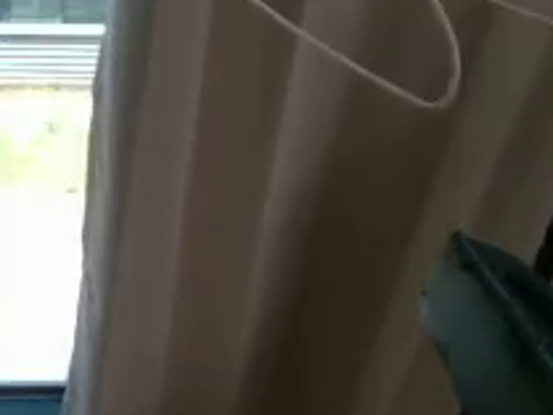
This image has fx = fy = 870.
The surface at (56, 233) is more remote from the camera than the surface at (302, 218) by 20.2 cm.
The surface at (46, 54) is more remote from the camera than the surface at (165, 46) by 23.6 cm.
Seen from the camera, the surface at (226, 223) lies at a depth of 110.2 cm.
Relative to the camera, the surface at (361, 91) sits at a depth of 107.4 cm.
